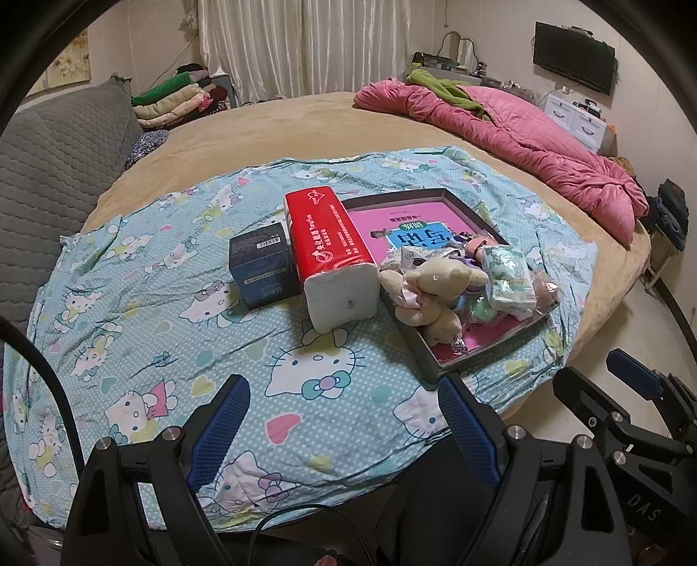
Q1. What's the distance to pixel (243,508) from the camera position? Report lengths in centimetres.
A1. approx. 19.2 cm

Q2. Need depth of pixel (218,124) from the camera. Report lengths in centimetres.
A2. approx. 100.9 cm

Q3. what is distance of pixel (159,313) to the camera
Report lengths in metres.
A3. approx. 0.317 m

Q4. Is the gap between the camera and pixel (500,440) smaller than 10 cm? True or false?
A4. true

